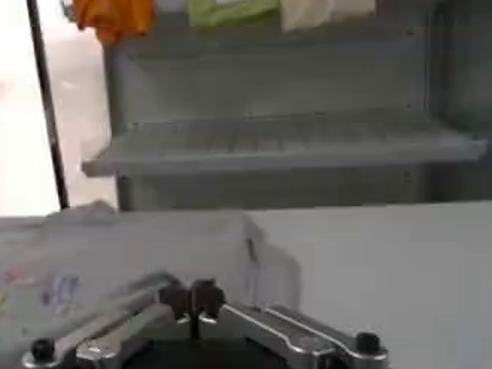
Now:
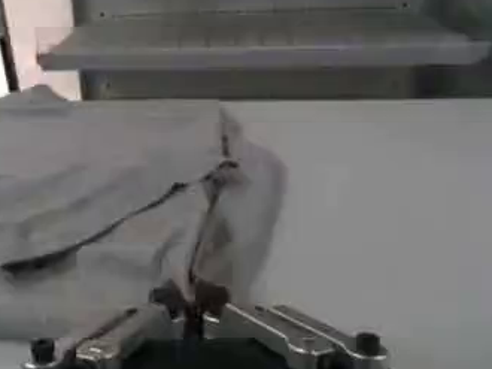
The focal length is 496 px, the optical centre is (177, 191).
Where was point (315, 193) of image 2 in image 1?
[325, 287]
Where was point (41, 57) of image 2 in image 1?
[84, 165]
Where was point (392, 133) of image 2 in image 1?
[389, 234]
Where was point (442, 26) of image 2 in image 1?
[443, 124]
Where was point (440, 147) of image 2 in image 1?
[428, 245]
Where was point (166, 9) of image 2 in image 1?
[193, 117]
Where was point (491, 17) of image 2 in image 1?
[485, 117]
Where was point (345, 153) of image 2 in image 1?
[350, 253]
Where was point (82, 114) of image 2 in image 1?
[134, 223]
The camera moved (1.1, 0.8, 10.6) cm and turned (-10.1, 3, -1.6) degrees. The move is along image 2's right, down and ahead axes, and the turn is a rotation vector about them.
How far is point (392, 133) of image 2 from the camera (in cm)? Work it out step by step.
Same point in image 1: (389, 234)
Lens distortion: small
Corrected for the turn = (389, 234) rotated by (10.1, -3, 1.6) degrees = (359, 152)
Shift in x = 359 − 392 = -33 px
Pixels from centre = 359 − 177 = 182 px
Depth = (focal length × move right − pixels from centre × move ahead) / shift = (496 × 1.1 − 182 × 10.6) / (-33) = (545.6 − 1929.2) / (-33) = -1383.6 / (-33) = 41.9 cm
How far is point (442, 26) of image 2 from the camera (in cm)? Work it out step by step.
Same point in image 1: (443, 124)
Lens distortion: small
Corrected for the turn = (443, 124) rotated by (10.1, -3, 1.6) degrees = (423, 42)
Shift in x = 423 − 442 = -19 px
Pixels from centre = 423 − 177 = 246 px
Depth = (focal length × move right − pixels from centre × move ahead) / shift = (496 × 1.1 − 246 × 10.6) / (-19) = (545.6 − 2607.6) / (-19) = -2062 / (-19) = 108.5 cm
